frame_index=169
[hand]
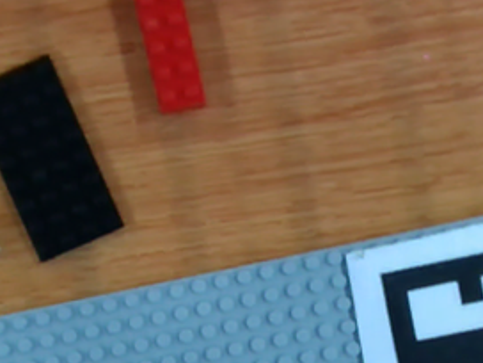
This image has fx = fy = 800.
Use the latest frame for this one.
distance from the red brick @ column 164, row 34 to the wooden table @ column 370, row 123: 76mm
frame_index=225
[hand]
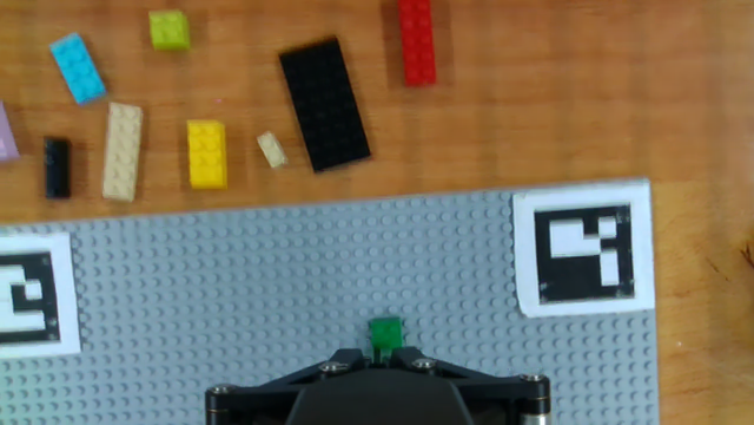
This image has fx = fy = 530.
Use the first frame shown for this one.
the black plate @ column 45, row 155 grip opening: 31mm
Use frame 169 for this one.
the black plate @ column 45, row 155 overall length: 64mm
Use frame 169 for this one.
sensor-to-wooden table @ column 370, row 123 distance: 277mm
